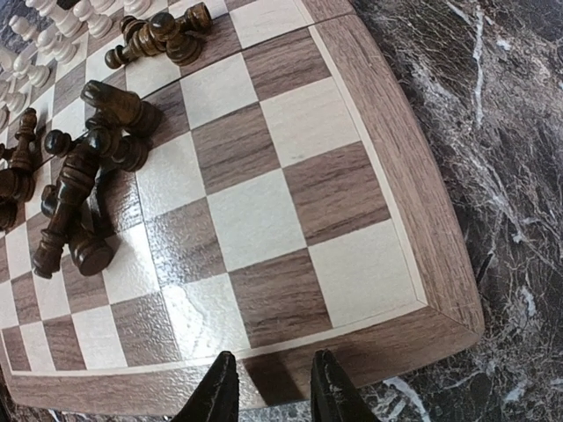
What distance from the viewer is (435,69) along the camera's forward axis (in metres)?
0.125

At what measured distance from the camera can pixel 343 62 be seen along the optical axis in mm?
114

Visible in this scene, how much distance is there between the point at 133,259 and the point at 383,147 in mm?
112

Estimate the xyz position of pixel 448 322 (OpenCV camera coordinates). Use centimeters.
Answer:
(6.3, 4.0, 9.1)

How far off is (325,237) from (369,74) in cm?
6.9

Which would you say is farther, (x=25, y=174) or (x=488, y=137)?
(x=25, y=174)

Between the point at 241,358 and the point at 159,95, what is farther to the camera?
the point at 159,95

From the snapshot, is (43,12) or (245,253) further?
(43,12)

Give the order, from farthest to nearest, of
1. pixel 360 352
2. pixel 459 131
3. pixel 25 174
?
1. pixel 25 174
2. pixel 459 131
3. pixel 360 352

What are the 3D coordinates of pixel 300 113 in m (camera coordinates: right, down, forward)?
(0.010, -0.038, 0.114)

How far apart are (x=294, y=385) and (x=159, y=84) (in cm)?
14.4

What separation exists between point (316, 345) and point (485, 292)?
79mm

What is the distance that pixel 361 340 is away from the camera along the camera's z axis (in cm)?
9.7

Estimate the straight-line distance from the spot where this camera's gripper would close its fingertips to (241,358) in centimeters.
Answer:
1.8

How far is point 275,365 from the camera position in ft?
0.335

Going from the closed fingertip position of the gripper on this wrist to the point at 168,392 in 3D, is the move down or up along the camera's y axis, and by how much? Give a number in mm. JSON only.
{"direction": "down", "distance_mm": 27}

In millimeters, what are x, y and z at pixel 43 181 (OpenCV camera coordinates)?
(-136, -18, 142)

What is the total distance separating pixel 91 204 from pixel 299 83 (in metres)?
0.113

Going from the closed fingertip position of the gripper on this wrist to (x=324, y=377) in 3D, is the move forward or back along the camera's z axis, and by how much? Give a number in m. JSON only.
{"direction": "back", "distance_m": 0.018}

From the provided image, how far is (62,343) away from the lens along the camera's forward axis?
0.125 meters

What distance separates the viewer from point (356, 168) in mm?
107

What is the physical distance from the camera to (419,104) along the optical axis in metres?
0.125

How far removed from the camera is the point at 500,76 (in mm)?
116

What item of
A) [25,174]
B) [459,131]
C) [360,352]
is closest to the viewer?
[360,352]

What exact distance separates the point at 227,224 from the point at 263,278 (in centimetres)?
2.4

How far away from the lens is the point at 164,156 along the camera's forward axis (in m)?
0.124

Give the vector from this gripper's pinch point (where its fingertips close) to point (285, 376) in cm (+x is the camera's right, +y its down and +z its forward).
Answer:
(0.4, 0.9, 0.7)
